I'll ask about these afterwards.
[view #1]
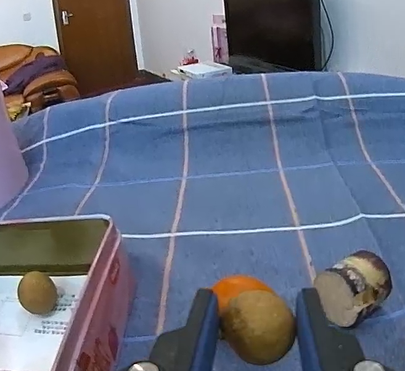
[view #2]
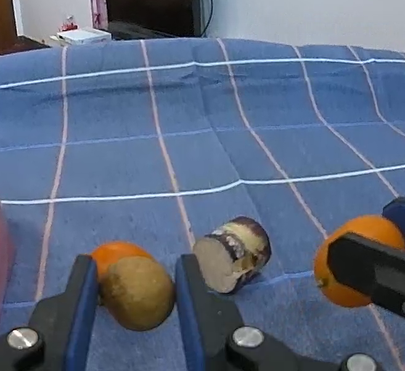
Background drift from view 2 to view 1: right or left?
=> right
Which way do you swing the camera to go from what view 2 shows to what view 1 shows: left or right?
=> left
